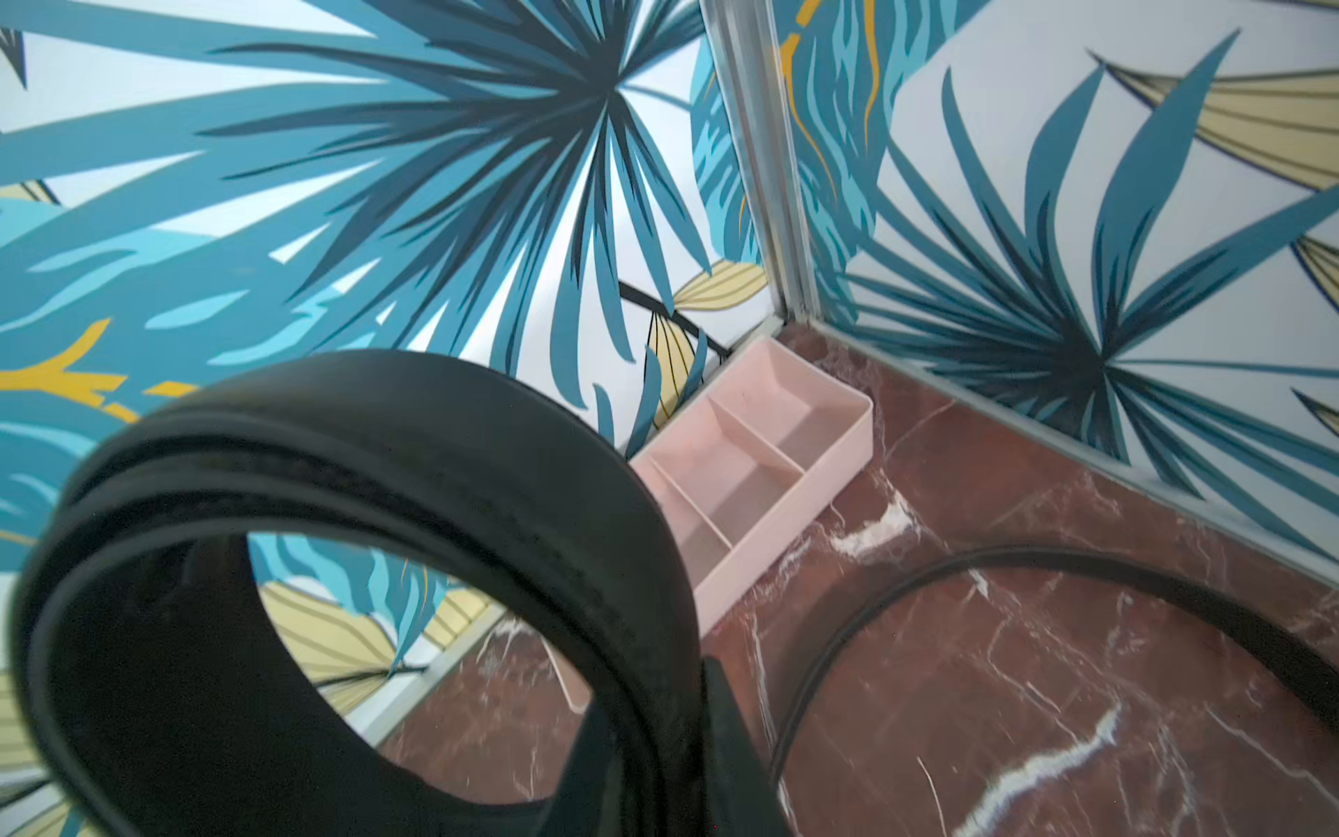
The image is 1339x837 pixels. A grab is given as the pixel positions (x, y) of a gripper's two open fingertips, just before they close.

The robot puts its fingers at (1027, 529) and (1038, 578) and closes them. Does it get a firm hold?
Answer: Yes

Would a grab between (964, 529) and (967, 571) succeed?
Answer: No

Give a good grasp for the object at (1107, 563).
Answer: [[1032, 528], [1043, 579]]

